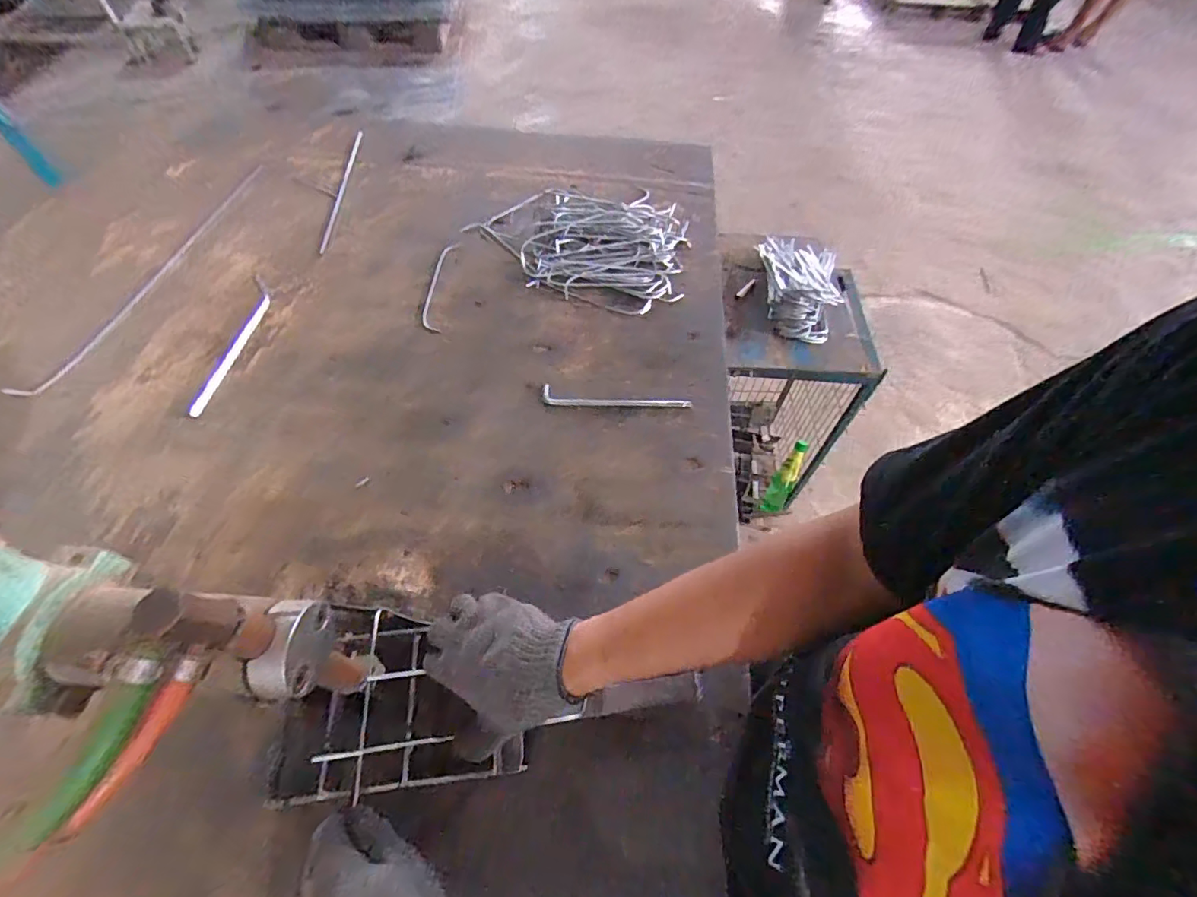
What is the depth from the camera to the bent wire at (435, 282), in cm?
83.1
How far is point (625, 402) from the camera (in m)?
0.707
